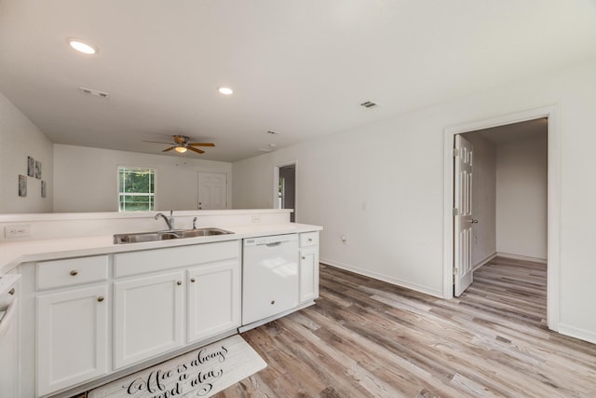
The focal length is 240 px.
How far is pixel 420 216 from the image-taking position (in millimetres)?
3133

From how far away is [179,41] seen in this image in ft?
5.83

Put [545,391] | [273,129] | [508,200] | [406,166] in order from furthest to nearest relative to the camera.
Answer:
1. [508,200]
2. [273,129]
3. [406,166]
4. [545,391]

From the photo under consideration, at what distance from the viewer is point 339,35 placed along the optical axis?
1.72 m

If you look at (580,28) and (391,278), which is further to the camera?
(391,278)

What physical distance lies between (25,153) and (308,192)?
4320 mm

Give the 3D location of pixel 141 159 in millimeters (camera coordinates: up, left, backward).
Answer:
(992, 3981, -6113)

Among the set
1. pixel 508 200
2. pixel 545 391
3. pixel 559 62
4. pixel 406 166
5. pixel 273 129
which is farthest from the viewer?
pixel 508 200

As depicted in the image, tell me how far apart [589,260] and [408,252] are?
5.16ft

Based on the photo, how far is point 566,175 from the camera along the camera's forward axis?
7.06ft

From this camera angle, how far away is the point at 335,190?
4.30 metres

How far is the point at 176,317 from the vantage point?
5.97 ft

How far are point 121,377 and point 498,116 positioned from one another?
399 centimetres

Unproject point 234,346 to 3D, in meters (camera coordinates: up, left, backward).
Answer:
(-1.22, 0.53, -2.00)

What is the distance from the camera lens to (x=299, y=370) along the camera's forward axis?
1729 mm

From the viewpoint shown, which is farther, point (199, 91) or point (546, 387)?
point (199, 91)

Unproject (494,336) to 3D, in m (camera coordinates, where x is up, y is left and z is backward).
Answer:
(-1.21, -1.72, -2.12)

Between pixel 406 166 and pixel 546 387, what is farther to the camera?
pixel 406 166

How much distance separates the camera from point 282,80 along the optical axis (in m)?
2.37

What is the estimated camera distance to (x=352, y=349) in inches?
77.4

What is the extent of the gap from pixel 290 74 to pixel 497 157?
5.20m

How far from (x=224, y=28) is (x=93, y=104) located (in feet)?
7.89

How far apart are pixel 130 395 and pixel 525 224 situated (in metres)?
6.46
